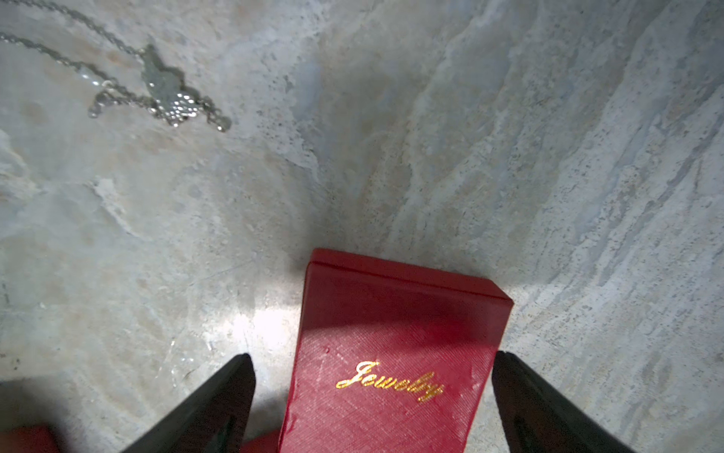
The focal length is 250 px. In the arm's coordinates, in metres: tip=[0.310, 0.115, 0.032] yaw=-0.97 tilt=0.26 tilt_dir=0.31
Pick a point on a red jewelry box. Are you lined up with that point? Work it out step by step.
Red jewelry box: pixel (401, 327)
Going straight down, the gripper lands at: (369, 358)
Offset right in the image ≈ 0.012 m
Offset up in the image ≈ 0.012 m
Image right, in the arm's axes = (cos(yaw), sin(yaw)) = (cos(-0.97), sin(-0.97)) = (0.565, -0.825)
Image up, in the arm's axes = (-sin(yaw), cos(yaw)) = (0.825, 0.565)
Move = offset right · image right + offset up · image up = 0.012 · (0.565, -0.825) + 0.012 · (0.825, 0.565) = (0.017, -0.003) m
New position = tip + move = (0.310, 0.115) + (0.017, -0.003) = (0.327, 0.112) m
Distance to move = √(0.017² + (-0.003)²) = 0.017 m
Lined up (within 0.02 m)? 0.017 < 0.02, so yes
